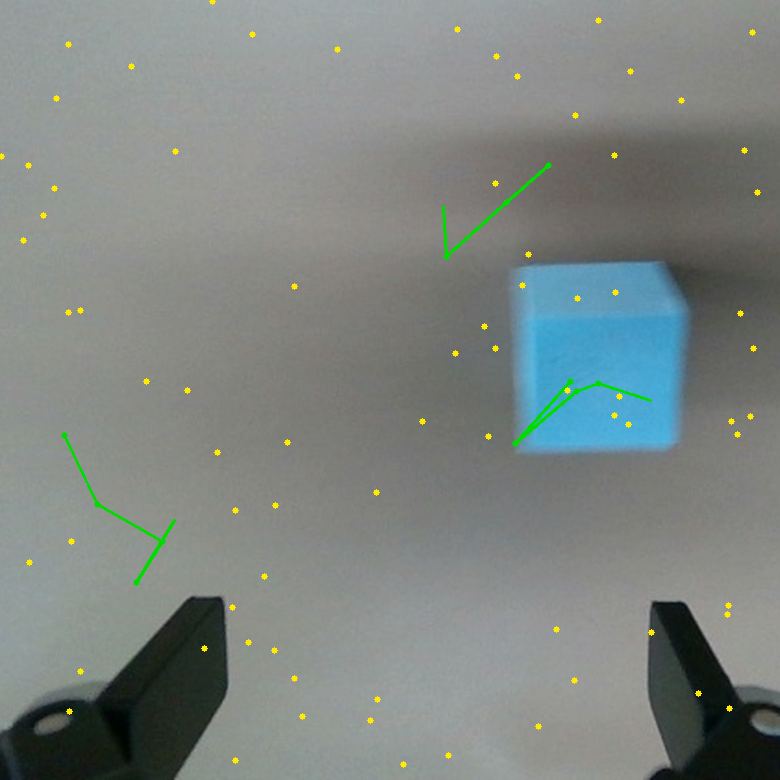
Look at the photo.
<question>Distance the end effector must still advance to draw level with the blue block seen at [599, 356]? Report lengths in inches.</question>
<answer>3.1 in</answer>
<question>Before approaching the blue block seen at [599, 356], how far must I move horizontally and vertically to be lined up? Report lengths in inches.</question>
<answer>1.9 in right, then 2.0 in up</answer>
